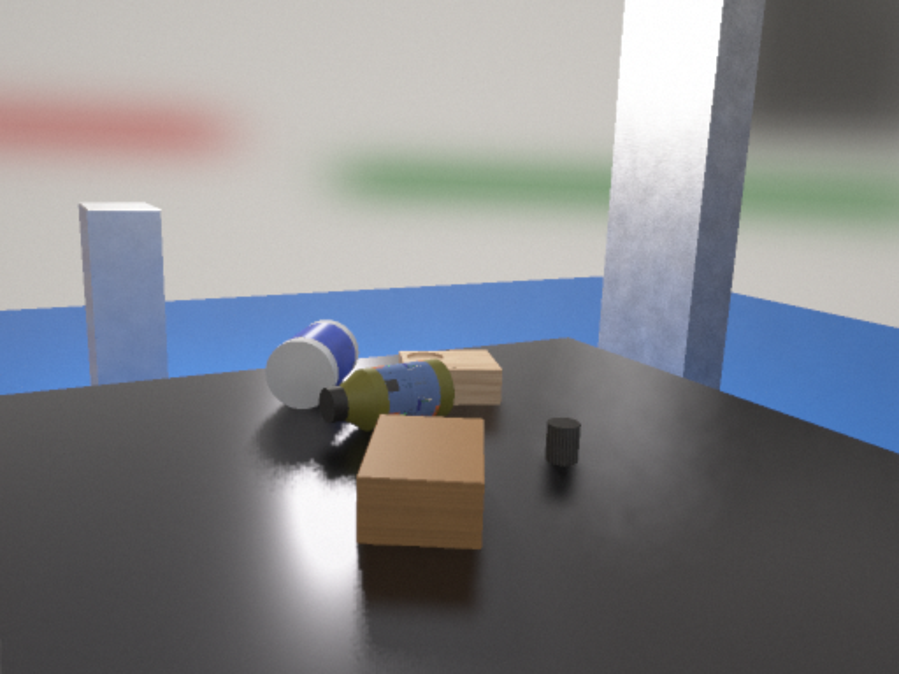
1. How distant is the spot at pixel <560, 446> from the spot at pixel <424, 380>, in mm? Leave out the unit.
136
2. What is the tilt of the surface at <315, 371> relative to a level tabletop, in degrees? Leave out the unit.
90
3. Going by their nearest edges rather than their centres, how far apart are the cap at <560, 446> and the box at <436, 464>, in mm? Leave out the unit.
62
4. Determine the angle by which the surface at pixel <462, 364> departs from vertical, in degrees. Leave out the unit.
88
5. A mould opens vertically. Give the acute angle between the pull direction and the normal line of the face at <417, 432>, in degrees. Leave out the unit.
0
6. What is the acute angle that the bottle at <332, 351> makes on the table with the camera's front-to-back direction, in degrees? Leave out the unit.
7
